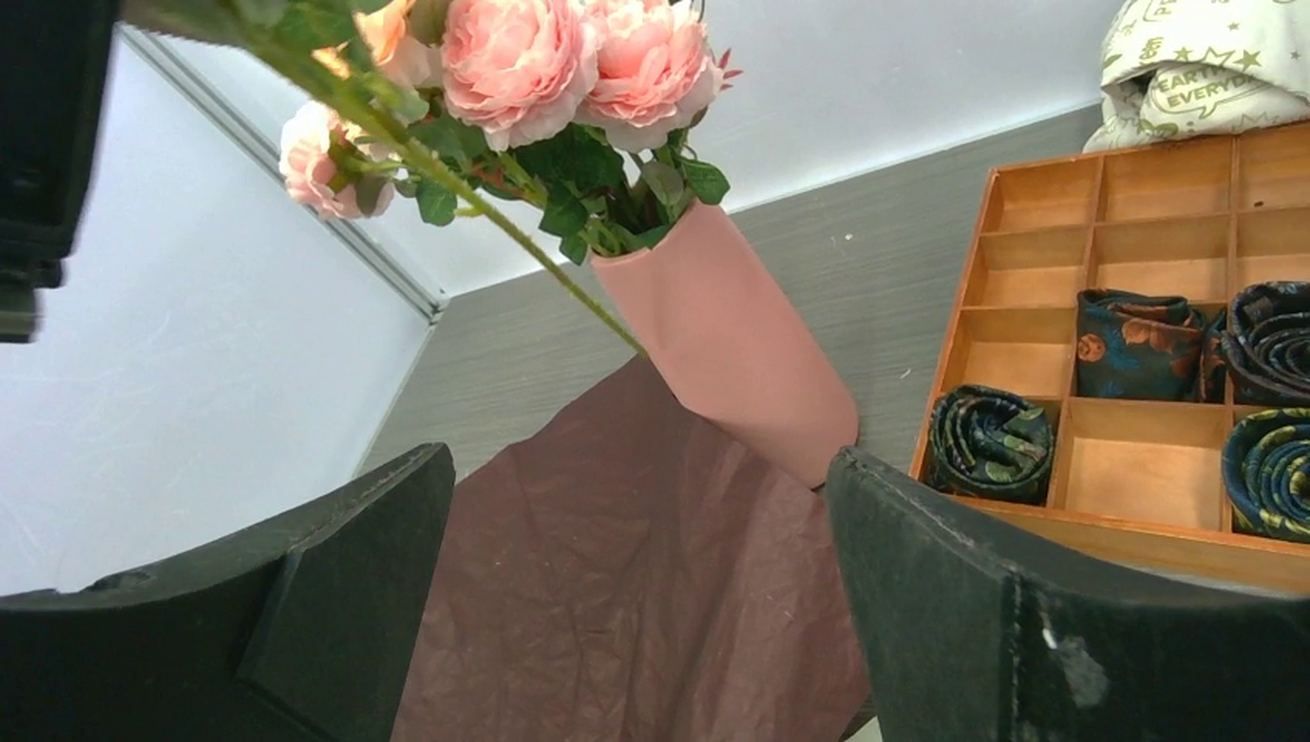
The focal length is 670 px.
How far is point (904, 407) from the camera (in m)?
0.561
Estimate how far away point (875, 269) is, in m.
0.677
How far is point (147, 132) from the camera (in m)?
0.883
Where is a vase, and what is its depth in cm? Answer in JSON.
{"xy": [748, 371], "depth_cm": 45.9}
